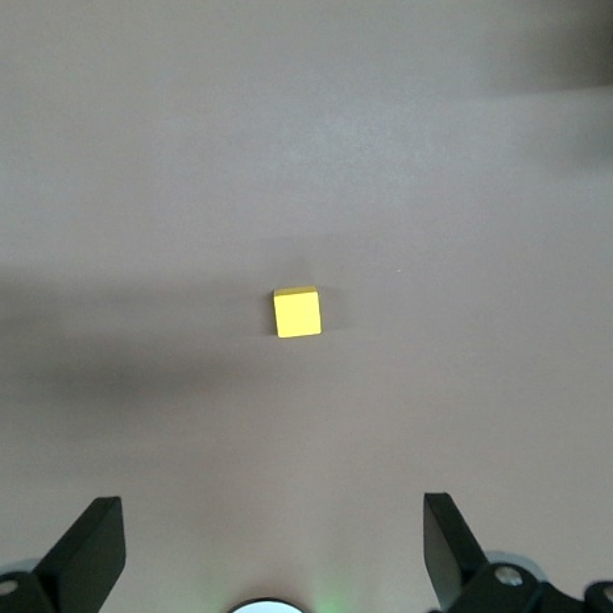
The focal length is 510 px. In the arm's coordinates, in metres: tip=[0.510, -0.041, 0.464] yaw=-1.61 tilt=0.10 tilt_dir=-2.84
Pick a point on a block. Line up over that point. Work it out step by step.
Block: pixel (298, 313)
Where the gripper would land: (282, 294)
Gap right in the picture ≈ 0.018 m
Gap up in the picture ≈ -0.020 m
Picture right, in the arm's axes = (cos(yaw), sin(yaw)) = (cos(-1.61), sin(-1.61)) = (-0.039, -0.999)
Picture up, in the arm's axes = (-sin(yaw), cos(yaw)) = (0.999, -0.039)
Move = gap right × picture right + gap up × picture up = 0.018 × (-0.039, -0.999) + (-0.020) × (0.999, -0.039) = (-0.021, -0.017) m
New position = tip + move = (0.510, -0.041) + (-0.021, -0.017) = (0.489, -0.058) m
Distance to move = √((-0.021)² + (-0.017)²) = 0.027 m
Already lined up (within 0.02 m)? 0.027 ≥ 0.02, so no
